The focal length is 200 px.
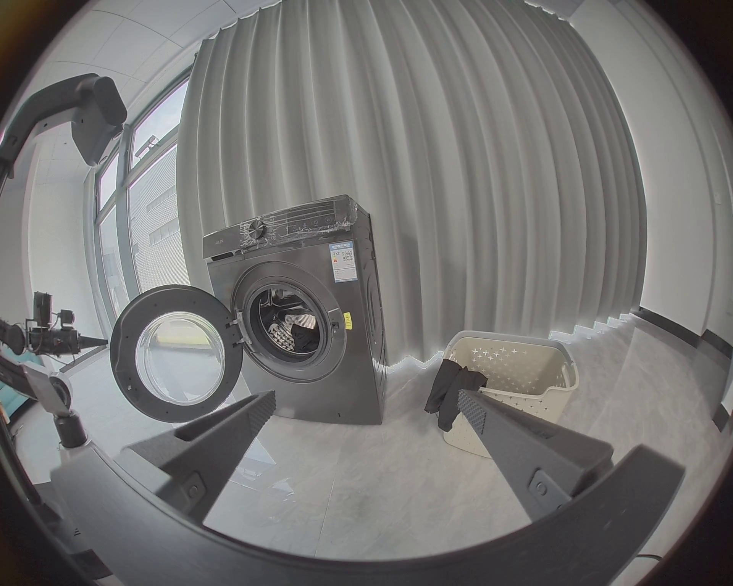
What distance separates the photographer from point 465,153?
2.487 ft

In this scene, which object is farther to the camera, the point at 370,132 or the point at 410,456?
the point at 370,132

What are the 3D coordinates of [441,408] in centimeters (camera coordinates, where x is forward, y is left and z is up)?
(43.1, -18.5, -28.8)

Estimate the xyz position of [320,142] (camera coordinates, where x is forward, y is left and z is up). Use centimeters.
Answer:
(82.7, 22.6, 75.0)

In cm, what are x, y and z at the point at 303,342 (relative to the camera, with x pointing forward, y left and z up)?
(82.6, 27.2, -21.5)

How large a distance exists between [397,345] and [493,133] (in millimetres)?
1232

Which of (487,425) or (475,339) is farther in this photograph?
(475,339)

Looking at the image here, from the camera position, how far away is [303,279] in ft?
1.921

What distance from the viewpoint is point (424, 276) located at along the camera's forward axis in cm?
94.8

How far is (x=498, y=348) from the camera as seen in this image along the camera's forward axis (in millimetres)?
606

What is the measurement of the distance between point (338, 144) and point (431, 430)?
1344 millimetres

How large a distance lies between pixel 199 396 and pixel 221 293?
382 millimetres

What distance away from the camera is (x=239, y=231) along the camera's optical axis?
569mm

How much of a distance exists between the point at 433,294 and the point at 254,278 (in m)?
0.820

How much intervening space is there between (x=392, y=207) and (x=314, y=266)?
0.550 m

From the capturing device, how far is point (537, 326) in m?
0.943

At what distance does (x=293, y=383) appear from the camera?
2.307ft

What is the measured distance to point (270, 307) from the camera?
2.878ft

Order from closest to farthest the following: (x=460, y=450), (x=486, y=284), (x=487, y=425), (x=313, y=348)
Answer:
(x=487, y=425) < (x=460, y=450) < (x=313, y=348) < (x=486, y=284)

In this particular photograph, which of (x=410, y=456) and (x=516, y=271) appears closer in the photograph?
(x=410, y=456)

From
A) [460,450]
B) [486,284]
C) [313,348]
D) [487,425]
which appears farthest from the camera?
[486,284]

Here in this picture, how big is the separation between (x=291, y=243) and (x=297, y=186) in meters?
0.575

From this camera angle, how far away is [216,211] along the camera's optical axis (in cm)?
96.6
